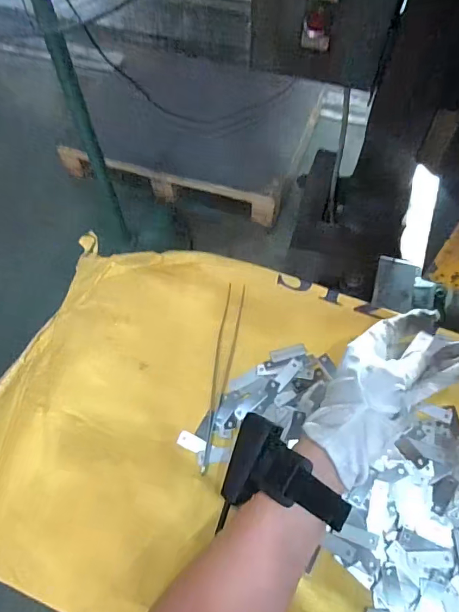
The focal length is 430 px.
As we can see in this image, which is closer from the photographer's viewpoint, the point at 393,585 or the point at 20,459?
the point at 393,585

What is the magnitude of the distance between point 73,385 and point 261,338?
0.185 metres

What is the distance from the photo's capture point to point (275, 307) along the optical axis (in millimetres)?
449

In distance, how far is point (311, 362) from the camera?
16.55 inches

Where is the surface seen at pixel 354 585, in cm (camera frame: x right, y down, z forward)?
(9.6, 21.4, 32.9)

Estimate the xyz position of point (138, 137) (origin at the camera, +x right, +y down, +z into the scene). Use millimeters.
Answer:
(-277, -512, 1309)

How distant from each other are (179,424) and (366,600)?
199 millimetres

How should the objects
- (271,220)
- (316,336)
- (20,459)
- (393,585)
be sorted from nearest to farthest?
(393,585) → (20,459) → (316,336) → (271,220)

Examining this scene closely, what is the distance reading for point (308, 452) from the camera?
0.996ft

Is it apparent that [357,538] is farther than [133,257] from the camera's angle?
No

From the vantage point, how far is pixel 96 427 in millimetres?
381

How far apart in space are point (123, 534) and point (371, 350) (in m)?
0.251

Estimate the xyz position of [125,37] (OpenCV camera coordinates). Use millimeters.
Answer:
(-378, -976, 1572)

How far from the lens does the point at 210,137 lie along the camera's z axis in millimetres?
1296

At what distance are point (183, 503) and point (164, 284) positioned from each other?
0.209 m

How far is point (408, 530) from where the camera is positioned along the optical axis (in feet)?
1.138

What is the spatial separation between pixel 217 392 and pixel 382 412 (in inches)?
6.16

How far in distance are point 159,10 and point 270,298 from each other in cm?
157.4

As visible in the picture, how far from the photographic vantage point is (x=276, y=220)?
1343 millimetres

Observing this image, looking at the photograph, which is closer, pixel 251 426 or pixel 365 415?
pixel 365 415

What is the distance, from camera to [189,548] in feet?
1.129

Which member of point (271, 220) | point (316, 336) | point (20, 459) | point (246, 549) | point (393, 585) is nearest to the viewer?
point (246, 549)

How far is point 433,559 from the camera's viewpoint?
0.337m
